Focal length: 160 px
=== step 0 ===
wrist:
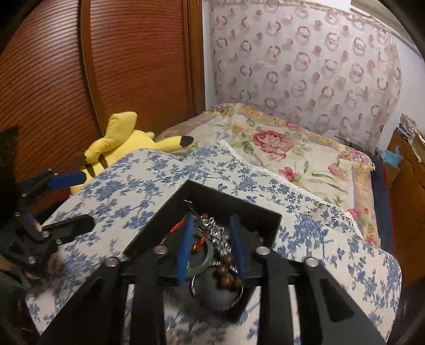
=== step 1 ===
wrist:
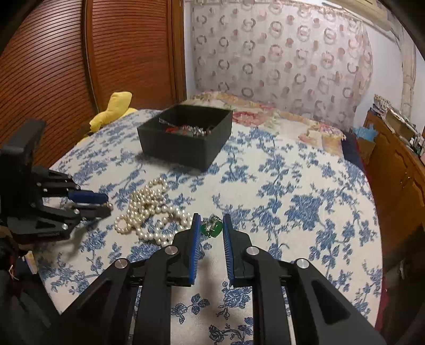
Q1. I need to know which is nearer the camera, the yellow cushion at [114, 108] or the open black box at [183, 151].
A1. open black box

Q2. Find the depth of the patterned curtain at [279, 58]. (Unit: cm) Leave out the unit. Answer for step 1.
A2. 139.0

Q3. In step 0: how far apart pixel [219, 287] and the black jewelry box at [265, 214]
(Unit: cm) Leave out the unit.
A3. 10.1

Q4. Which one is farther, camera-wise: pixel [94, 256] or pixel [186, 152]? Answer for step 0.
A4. pixel [186, 152]

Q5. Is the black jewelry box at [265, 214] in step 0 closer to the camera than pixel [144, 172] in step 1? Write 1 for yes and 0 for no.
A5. 1

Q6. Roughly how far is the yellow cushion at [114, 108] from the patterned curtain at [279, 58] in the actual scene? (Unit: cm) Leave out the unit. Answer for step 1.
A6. 182.2

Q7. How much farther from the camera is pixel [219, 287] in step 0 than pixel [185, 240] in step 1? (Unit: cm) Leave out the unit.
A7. 6.9

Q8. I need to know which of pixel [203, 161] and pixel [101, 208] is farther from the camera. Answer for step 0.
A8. pixel [203, 161]

